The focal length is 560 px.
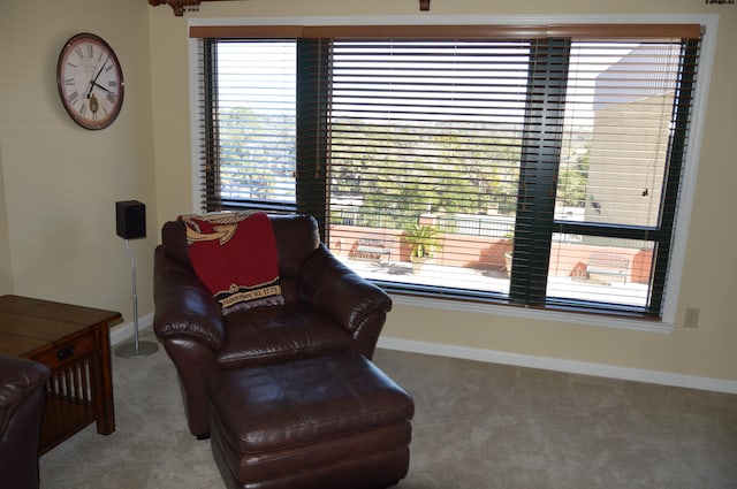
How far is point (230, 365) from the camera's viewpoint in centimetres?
250

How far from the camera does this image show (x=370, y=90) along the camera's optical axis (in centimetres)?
360

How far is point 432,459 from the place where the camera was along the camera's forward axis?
8.21 ft

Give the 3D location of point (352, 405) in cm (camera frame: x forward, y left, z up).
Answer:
(207, 6, -60)

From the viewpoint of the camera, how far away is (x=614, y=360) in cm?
345

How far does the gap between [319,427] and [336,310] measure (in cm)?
86

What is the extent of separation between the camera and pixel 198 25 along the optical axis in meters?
3.73

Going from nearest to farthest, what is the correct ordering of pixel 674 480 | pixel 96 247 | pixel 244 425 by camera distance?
pixel 244 425, pixel 674 480, pixel 96 247

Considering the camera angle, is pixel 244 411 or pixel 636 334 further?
pixel 636 334

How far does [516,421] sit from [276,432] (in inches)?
56.8

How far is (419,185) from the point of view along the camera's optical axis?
3.62 m

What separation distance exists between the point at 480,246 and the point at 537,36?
130 cm

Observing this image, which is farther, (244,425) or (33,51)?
(33,51)

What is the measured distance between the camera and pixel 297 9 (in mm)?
3574

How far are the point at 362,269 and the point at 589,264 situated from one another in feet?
4.79

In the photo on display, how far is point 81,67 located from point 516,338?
310 cm

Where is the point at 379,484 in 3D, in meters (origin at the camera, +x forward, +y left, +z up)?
(2.20, -0.04, -0.95)

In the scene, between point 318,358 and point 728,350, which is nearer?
point 318,358

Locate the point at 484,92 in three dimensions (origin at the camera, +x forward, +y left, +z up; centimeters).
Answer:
(341, -71, 93)

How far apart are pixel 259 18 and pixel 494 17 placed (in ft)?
4.91

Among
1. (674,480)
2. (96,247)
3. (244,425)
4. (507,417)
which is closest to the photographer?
(244,425)

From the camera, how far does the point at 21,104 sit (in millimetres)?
2916

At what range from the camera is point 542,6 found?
127 inches
